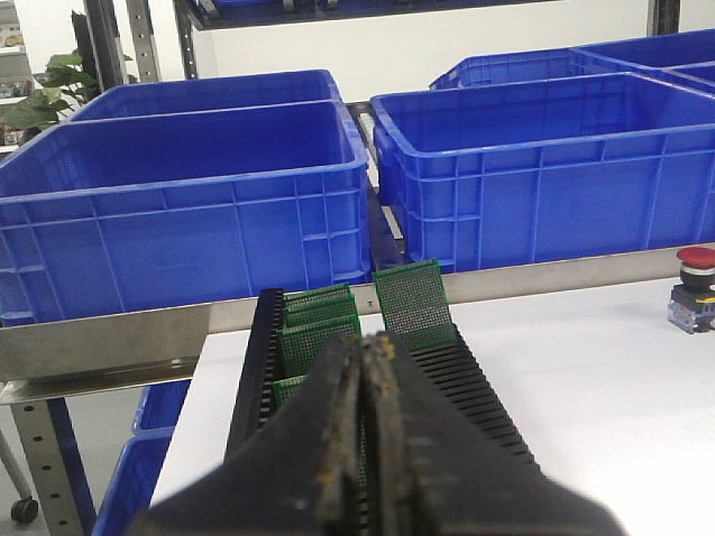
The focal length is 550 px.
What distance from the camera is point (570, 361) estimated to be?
0.509 meters

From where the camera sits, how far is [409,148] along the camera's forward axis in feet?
1.965

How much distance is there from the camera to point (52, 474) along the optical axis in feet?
2.690

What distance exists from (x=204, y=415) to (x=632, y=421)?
1.127 feet

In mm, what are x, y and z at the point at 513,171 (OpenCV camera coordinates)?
(169, -105, 592)

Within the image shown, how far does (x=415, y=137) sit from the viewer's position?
34.21 inches

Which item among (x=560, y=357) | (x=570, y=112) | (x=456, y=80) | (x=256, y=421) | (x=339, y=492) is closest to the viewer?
(x=339, y=492)

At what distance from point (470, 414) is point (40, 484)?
0.722m

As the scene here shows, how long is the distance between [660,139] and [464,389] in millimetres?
381

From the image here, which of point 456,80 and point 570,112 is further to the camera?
point 456,80

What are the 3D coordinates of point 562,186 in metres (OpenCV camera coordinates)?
(0.228, -0.091, 0.611)

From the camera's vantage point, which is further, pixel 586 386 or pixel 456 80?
pixel 456 80

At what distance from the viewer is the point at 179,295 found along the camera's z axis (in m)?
0.619

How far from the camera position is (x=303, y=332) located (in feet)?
1.357

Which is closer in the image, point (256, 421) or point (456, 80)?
point (256, 421)

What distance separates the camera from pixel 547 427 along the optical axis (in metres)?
0.427

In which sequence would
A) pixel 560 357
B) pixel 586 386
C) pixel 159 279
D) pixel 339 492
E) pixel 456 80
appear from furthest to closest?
pixel 456 80, pixel 159 279, pixel 560 357, pixel 586 386, pixel 339 492

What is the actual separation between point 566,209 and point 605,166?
0.200 feet

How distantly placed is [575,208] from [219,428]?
44.5 centimetres

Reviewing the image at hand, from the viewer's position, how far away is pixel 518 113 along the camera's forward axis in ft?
2.861

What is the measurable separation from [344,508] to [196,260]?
56.0cm

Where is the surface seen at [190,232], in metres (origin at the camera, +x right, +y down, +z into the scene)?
(-0.177, -0.037, 0.582)

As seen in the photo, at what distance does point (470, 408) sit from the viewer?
15.86 inches
